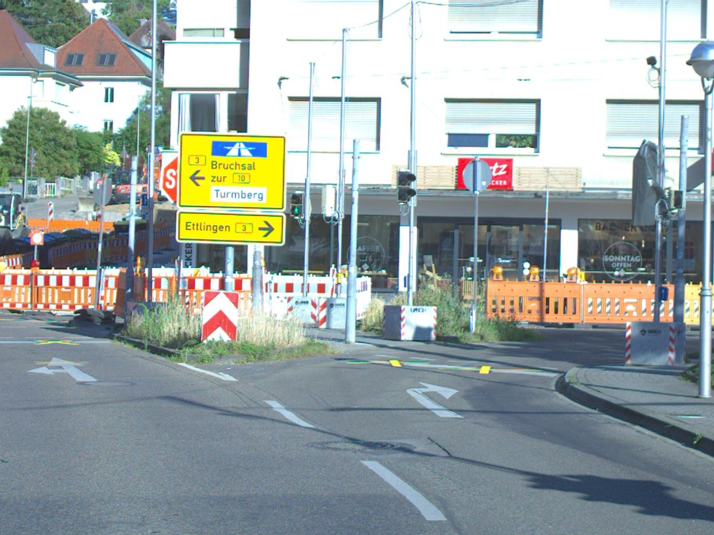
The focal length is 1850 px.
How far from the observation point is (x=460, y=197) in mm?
47935

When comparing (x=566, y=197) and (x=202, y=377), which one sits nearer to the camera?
(x=202, y=377)

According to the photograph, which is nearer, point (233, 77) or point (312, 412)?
point (312, 412)

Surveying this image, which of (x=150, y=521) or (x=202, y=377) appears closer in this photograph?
(x=150, y=521)

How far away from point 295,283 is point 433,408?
1046 inches

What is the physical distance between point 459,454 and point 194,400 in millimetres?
5659

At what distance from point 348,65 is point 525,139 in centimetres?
508

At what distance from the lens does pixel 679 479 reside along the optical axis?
1337cm

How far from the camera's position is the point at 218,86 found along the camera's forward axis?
50678 millimetres

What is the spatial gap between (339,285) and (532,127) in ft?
24.0

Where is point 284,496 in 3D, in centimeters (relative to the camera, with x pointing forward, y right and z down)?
(1171, -46, 144)

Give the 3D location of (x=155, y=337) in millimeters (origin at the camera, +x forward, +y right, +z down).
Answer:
(30585, -3328, 1159)

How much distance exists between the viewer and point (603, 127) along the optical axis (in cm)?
4838

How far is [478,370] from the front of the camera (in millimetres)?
25650

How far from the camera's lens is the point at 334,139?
4971 centimetres

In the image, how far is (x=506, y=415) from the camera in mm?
18670

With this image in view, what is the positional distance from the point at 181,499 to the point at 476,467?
299 cm

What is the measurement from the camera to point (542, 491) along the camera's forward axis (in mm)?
12216

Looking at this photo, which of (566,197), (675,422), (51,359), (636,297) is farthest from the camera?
(566,197)

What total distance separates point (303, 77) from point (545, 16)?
6.57m

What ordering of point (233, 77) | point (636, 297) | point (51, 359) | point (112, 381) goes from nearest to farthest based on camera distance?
point (112, 381) < point (51, 359) < point (636, 297) < point (233, 77)

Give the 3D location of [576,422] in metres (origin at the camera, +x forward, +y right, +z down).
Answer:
(18.04, 2.13, 1.49)

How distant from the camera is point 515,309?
42.5 meters
